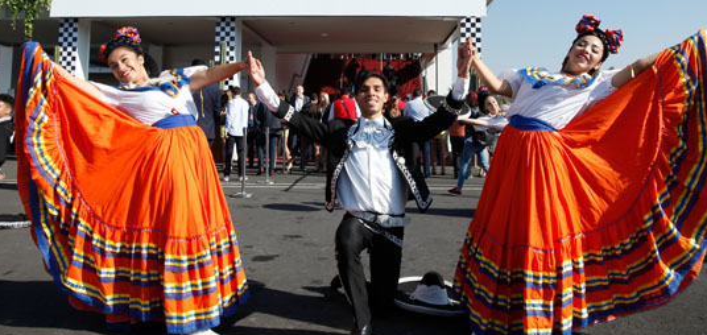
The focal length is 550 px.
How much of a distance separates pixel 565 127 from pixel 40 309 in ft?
11.3

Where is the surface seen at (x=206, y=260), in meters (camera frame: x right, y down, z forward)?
(-0.80, 0.51, 3.04)

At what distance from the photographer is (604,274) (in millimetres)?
2851

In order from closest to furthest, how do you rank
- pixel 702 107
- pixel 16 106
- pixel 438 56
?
pixel 702 107, pixel 16 106, pixel 438 56

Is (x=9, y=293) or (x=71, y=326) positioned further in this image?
(x=9, y=293)

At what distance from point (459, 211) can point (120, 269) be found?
5002mm

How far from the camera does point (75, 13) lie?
573 inches

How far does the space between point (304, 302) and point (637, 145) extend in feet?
7.49

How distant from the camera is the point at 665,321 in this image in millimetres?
3293

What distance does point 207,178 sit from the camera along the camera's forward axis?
3.19 metres

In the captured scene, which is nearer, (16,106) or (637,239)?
(637,239)

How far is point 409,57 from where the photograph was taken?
77.1 feet

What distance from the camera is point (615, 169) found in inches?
117

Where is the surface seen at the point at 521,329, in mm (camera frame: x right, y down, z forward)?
(866, 829, 2795)

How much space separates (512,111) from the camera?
3.17 meters

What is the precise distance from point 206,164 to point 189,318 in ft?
2.85

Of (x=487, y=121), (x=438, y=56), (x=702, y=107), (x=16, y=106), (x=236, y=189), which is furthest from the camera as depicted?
(x=438, y=56)

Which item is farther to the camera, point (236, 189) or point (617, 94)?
point (236, 189)

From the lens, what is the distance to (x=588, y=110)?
3.14 metres

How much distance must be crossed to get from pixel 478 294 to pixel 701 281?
2.31m

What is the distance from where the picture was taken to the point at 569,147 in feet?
9.79

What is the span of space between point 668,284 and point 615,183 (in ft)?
1.87

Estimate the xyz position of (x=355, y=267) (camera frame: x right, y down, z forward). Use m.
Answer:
(0.01, 0.55, 3.06)
